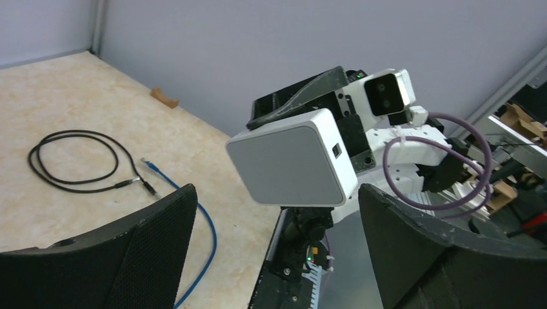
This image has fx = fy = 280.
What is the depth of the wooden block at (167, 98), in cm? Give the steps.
Real size ≈ 8.5 cm
Edges: (151, 89), (177, 105)
Apparent size = √((177 − 151)² + (105 − 89)²) = 31 px
Depth = focal length × real size ÷ apparent size = 280 × 8.5 ÷ 31 = 76.8 cm
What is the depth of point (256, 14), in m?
0.705
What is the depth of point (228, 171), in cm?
71.9
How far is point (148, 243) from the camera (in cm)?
9.2
